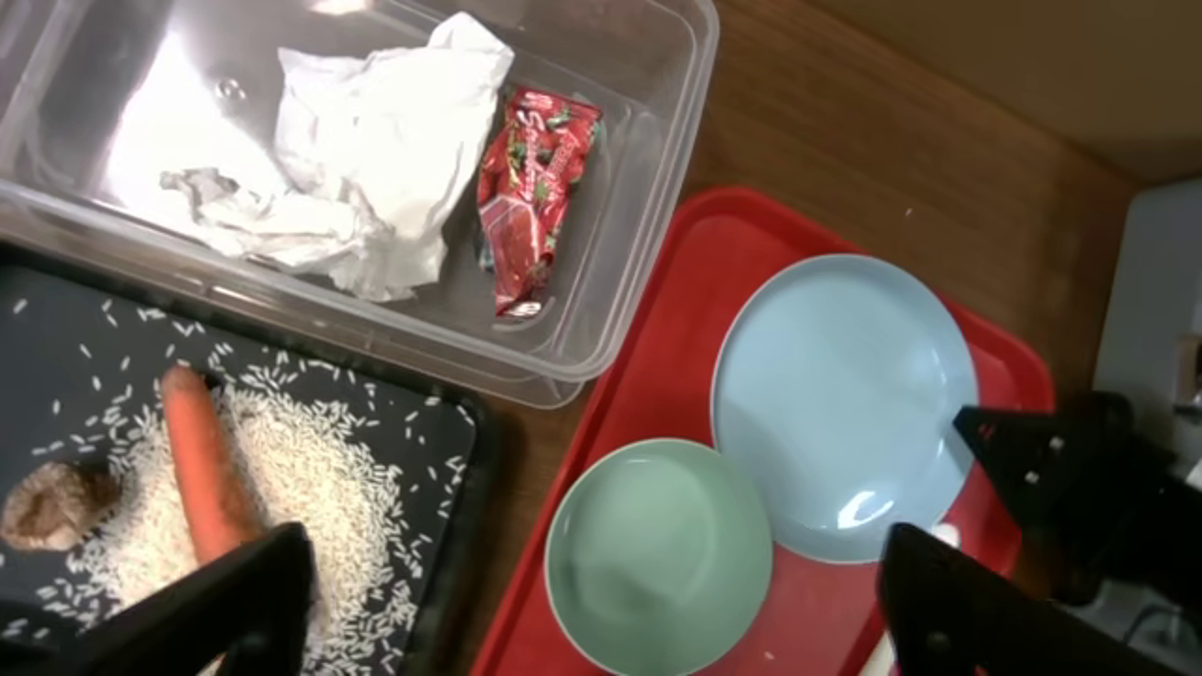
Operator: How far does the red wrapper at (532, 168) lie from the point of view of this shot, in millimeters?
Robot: About 328 mm.
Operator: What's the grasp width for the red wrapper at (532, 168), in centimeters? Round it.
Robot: About 5 cm.
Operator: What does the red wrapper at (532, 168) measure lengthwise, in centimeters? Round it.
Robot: About 11 cm.
